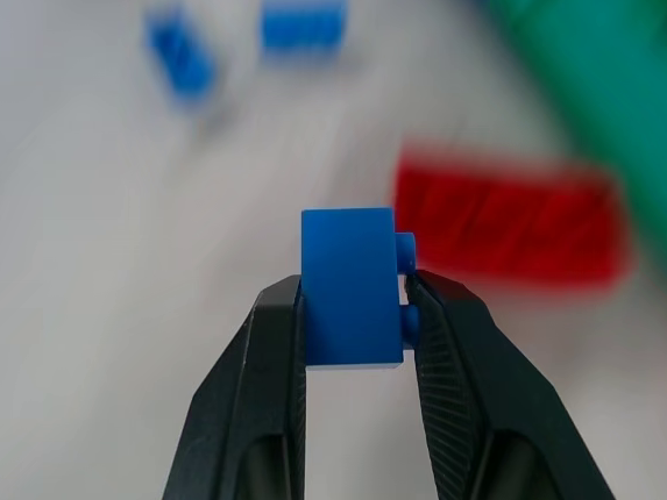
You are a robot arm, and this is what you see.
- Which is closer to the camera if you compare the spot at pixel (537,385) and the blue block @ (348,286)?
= spot at pixel (537,385)
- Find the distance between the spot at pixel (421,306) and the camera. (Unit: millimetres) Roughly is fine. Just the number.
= 87
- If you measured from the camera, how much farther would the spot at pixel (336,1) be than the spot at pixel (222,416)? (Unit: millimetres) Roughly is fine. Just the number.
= 131
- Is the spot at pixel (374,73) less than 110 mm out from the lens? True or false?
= False.
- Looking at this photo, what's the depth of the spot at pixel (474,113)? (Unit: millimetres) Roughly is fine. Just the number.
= 172
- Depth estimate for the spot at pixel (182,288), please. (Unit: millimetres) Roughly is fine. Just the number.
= 142
